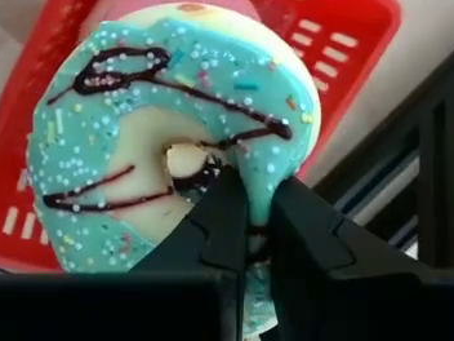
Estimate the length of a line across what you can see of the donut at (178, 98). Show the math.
Physical size ≈ 7.1 cm
Edges: (28, 169), (314, 90)
Size in the image = √((314 − 28)² + (169 − 90)²) = 297 px
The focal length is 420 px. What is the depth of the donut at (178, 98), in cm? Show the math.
Depth = focal length × physical size ÷ size in the image = 420 × 7.1 ÷ 297 = 10.0 cm
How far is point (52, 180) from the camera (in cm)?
10.0
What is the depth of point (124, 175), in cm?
9.9
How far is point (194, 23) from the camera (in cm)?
9.2
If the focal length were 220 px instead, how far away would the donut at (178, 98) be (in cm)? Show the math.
Depth = focal length × physical size ÷ size in the image = 220 × 7.1 ÷ 297 = 5.3 cm
